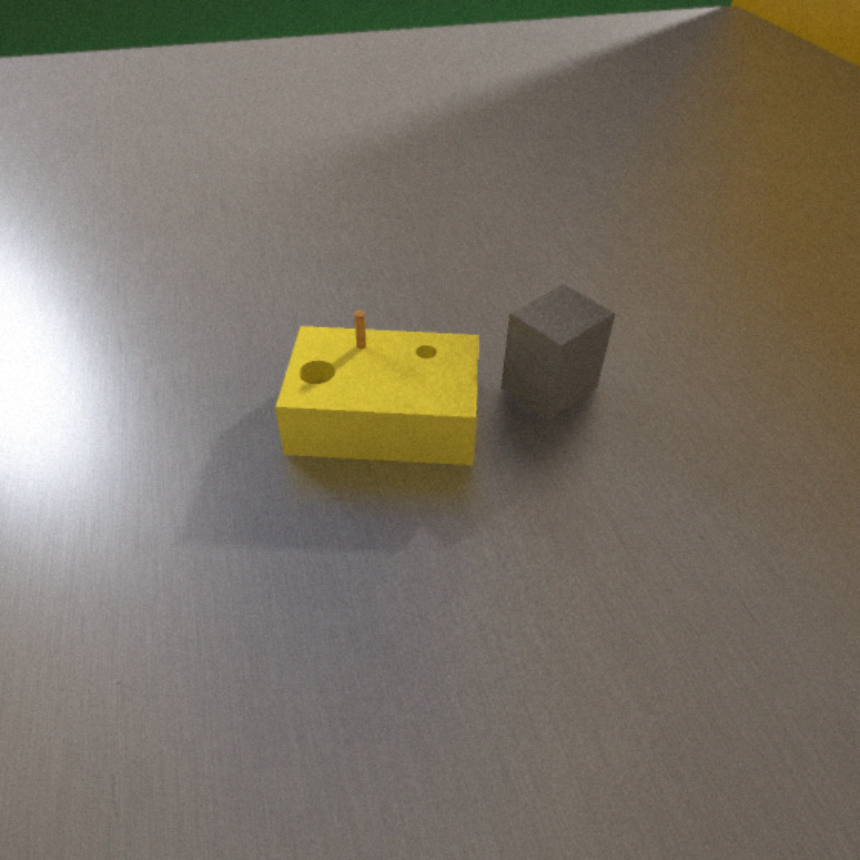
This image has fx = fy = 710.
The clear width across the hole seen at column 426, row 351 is 1.1 cm.
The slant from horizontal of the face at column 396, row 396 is 0°.
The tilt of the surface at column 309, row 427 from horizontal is 90°.
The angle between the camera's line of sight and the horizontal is 45°.
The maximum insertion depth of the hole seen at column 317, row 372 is 1.4 cm.
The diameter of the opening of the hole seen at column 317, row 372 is 1.9 cm.
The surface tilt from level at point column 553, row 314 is 0°.
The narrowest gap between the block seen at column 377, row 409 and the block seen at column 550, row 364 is 1.5 cm.
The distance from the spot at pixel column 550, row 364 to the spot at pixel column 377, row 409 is 9.5 cm.
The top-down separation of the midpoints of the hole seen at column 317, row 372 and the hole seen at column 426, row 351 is 6.0 cm.
